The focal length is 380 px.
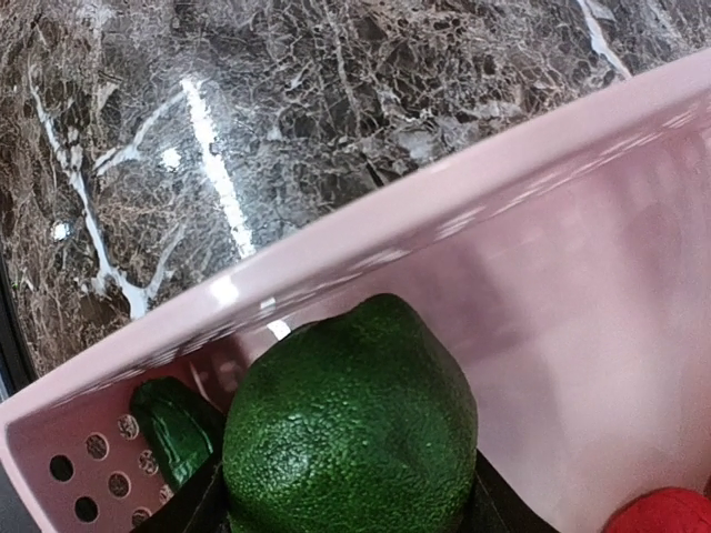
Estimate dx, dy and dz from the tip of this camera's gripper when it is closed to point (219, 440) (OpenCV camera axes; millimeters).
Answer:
(-42, 5, 19)

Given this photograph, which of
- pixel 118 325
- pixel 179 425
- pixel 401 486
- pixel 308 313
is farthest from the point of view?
pixel 118 325

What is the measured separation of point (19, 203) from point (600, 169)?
0.945ft

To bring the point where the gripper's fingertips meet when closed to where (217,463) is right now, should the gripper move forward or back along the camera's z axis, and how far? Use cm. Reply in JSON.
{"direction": "back", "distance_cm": 1.8}

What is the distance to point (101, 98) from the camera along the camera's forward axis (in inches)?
5.83

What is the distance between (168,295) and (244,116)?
79 millimetres

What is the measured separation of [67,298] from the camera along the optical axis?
162 mm

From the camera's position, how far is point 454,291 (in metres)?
0.121

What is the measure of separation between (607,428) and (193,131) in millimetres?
198

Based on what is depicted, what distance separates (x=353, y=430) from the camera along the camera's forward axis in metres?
0.064

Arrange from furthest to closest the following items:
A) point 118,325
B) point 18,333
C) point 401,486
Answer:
point 18,333 → point 118,325 → point 401,486

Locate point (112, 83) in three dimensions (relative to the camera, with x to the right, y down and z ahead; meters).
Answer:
(-0.113, -0.089, 0.146)

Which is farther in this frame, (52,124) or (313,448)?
(52,124)

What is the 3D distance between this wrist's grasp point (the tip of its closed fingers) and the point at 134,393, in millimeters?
73

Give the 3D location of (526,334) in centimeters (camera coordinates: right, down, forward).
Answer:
(6.1, 2.3, 11.6)

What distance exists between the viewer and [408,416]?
2.67 inches

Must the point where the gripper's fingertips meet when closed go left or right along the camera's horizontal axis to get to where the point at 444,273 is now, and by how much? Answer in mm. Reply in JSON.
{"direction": "right", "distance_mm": 32}

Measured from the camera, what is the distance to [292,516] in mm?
61

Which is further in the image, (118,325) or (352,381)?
(118,325)

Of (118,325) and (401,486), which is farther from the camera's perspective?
(118,325)

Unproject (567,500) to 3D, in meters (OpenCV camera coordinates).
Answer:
(0.090, 0.094, 0.116)

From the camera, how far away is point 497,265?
11.7 cm

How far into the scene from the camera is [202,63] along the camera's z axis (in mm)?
135

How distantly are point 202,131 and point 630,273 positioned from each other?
168mm

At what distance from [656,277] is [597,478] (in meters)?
0.082

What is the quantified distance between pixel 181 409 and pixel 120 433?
0.083ft

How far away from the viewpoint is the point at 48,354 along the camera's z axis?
17.0 cm
